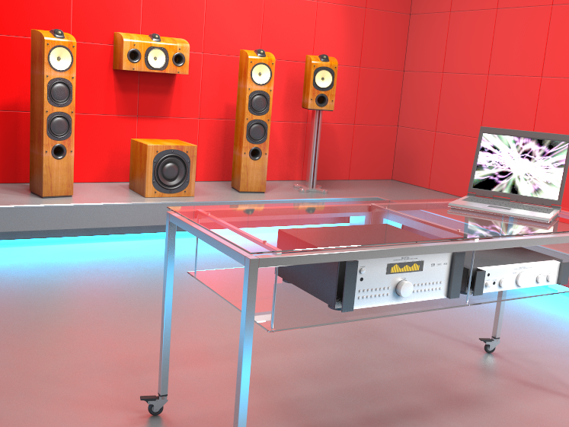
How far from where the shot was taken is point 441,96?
5.79 m

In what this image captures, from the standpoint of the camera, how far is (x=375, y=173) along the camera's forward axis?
20.5ft

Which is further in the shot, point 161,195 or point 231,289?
point 161,195

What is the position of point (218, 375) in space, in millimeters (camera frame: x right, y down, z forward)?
(-247, 604, 2513)

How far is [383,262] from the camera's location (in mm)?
1881

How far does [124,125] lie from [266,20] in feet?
4.69

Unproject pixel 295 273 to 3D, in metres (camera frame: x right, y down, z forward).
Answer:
(0.03, 0.18, 2.02)

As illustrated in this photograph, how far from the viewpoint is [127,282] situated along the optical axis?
3.50 metres

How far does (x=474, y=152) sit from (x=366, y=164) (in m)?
1.04

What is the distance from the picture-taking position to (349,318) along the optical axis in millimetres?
1831

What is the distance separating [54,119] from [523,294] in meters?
3.06

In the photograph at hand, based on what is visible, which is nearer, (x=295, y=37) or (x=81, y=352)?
(x=81, y=352)

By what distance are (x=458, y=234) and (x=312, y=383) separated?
87cm

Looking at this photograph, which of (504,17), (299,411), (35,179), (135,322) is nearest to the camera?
(299,411)

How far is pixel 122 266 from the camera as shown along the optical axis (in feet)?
12.4

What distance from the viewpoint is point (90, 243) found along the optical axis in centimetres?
421

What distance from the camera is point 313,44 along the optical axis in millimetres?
5641

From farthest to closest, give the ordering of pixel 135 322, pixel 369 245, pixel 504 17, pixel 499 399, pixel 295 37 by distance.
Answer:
pixel 295 37, pixel 504 17, pixel 135 322, pixel 499 399, pixel 369 245

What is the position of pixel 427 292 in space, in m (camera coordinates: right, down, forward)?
(0.42, 0.23, 1.99)

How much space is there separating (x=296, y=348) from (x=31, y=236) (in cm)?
218

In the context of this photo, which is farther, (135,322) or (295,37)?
(295,37)

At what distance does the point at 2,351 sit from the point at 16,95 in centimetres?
250

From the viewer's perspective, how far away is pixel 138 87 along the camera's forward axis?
195 inches
